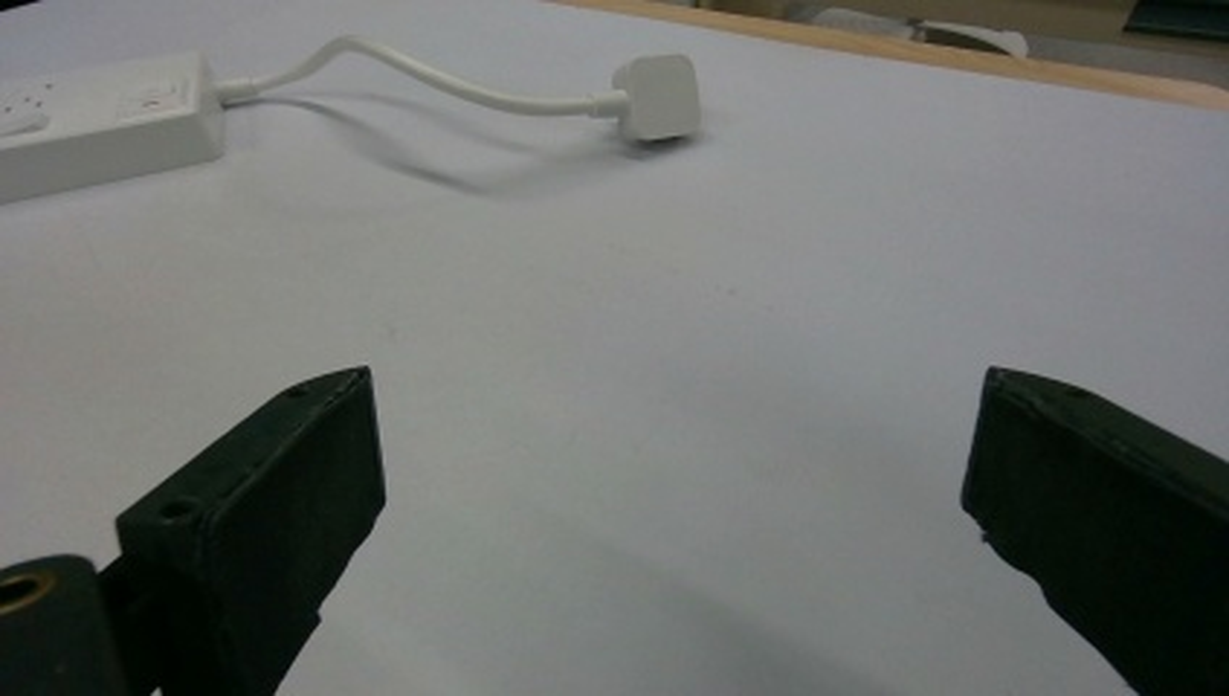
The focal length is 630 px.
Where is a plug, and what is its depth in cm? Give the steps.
Pixel: (659, 117)
Edges: (651, 56), (661, 136)
Size in the image = sqrt((661 - 651)**2 + (136 - 56)**2) = 81 px
Real size ~ 3.4 cm
Distance = focal length * real size / size in the image = 630 * 3.4 / 81 = 26.4 cm
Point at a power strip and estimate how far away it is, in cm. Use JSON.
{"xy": [114, 123], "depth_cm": 28.0}
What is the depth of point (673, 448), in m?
0.174
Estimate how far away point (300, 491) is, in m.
0.073
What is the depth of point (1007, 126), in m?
0.300
